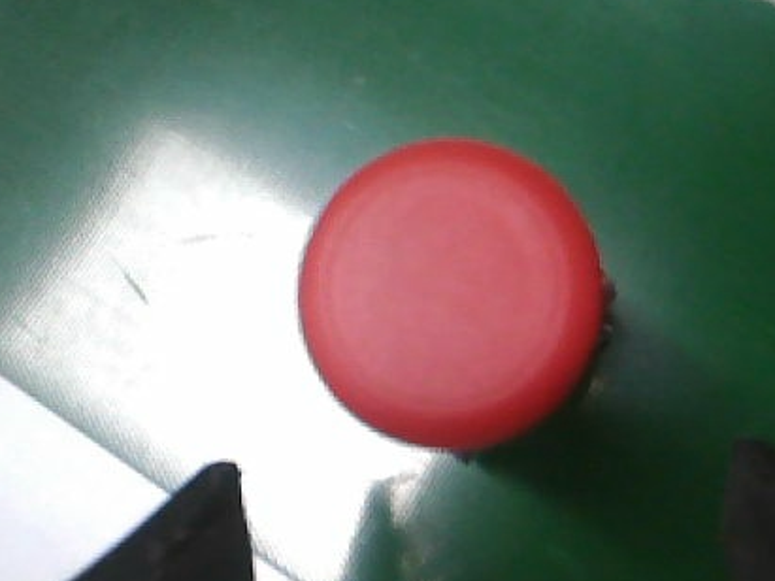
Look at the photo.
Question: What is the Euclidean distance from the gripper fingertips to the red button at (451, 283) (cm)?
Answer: roughly 3.4 centimetres

